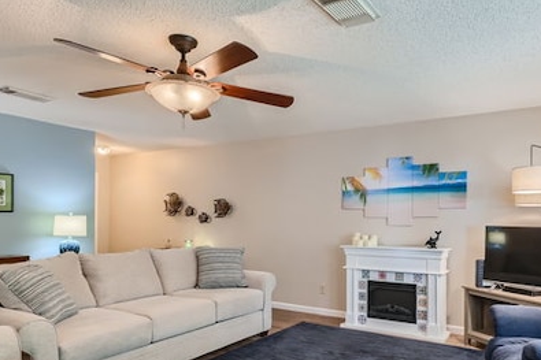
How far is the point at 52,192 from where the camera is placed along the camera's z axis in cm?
530

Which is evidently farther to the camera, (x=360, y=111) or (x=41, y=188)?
(x=41, y=188)

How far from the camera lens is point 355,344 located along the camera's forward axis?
3.73 metres

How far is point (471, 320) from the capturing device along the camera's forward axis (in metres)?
3.58

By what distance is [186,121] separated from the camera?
5.00 meters

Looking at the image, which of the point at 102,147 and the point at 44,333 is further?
the point at 102,147

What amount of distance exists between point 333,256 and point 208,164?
248 centimetres

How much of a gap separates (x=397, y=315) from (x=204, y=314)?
2154mm

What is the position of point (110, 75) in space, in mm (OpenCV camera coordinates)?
(-1253, -812, 3580)

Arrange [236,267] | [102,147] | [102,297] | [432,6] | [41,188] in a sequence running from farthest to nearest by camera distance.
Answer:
[102,147] → [41,188] → [236,267] → [102,297] → [432,6]

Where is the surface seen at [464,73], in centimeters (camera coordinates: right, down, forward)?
(150, -82, 303)

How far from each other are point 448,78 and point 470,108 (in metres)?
1.00

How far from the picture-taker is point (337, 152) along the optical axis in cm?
512

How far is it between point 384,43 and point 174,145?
445 centimetres

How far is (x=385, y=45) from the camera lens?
2.65 metres

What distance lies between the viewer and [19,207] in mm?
5032

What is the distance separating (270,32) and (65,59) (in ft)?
5.25

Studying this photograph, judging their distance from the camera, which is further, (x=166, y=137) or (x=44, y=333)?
(x=166, y=137)

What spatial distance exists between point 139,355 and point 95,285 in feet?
2.84

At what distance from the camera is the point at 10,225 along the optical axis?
495cm

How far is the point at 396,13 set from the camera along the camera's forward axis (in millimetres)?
2239

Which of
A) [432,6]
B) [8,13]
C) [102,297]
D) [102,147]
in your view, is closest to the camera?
[432,6]

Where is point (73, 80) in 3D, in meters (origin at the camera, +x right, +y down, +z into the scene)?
(-1.59, -0.80, 3.72)
